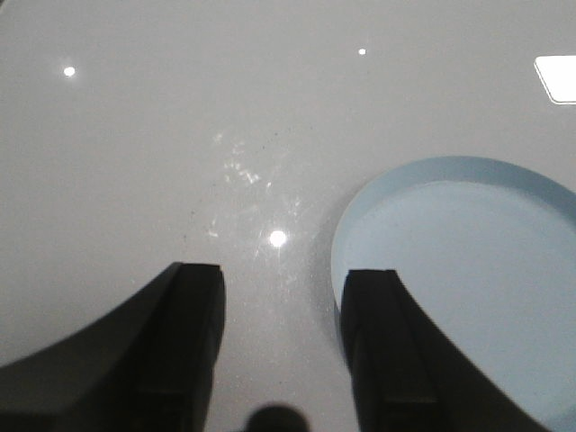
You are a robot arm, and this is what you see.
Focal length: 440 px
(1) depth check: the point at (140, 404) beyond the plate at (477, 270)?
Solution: no
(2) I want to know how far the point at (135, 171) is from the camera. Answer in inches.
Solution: 14.0in
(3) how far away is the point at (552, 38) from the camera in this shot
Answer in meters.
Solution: 0.432m
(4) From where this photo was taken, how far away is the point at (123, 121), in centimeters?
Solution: 39.1cm
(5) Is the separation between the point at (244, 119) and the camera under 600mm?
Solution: yes
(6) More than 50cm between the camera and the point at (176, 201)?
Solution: no
